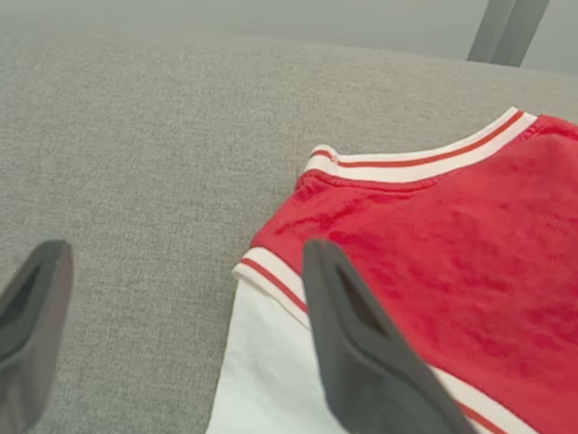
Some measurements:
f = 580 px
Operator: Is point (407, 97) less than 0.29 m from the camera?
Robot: no
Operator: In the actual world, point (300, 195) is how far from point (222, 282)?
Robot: 6 cm
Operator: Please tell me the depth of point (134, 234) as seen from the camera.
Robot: 26 cm
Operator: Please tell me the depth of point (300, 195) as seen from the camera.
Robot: 27 cm
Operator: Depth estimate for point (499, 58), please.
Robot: 85 cm
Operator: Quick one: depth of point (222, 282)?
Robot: 25 cm
